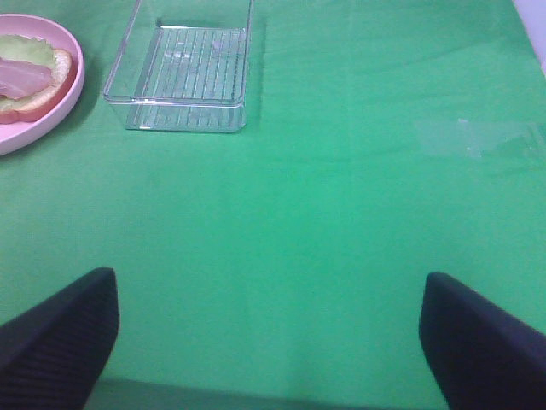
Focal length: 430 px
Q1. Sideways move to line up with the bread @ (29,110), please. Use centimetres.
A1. 23.0 centimetres to the left

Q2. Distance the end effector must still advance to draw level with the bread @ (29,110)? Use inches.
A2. 12.6 inches

